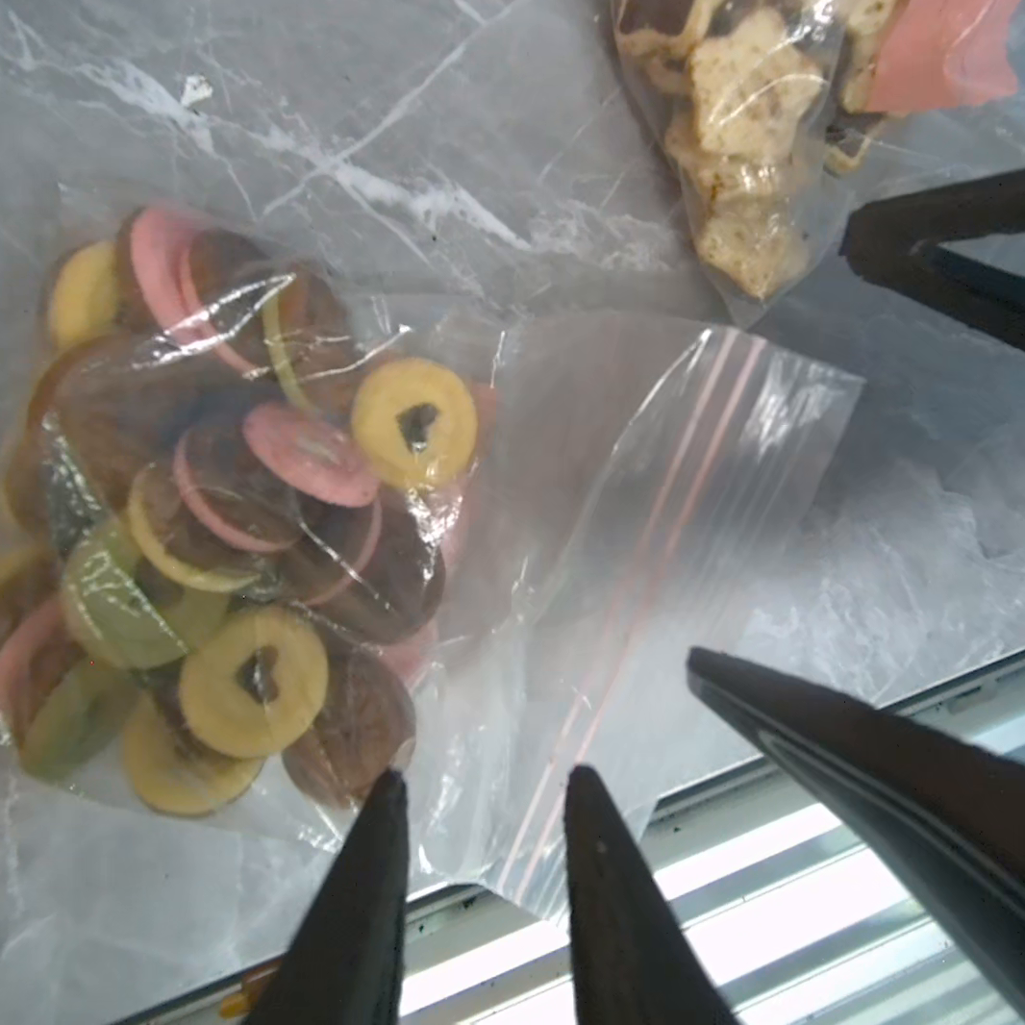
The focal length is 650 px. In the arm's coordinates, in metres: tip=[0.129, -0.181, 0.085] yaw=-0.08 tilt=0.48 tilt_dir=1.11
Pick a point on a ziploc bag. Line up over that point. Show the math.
Ziploc bag: at (367, 530)
Where the gripper would land: (442, 649)
Error right in the image ≈ -0.018 m
Error up in the image ≈ 0.032 m
Image right, in the arm's axes = (cos(yaw), sin(yaw)) = (cos(-0.08), sin(-0.08)) = (0.997, -0.080)
Image up, in the arm's axes = (-sin(yaw), cos(yaw)) = (0.080, 0.997)
Move = error right × image right + error up × image up = -0.018 × (0.997, -0.080) + 0.032 × (0.080, 0.997) = (-0.015, 0.033) m
New position = tip + move = (0.129, -0.181) + (-0.015, 0.033) = (0.114, -0.148) m
Length of the move = √((-0.015)² + 0.033²) = 0.036 m
Lined up before moving (within 0.02 m)? 0.036 ≥ 0.02, so no
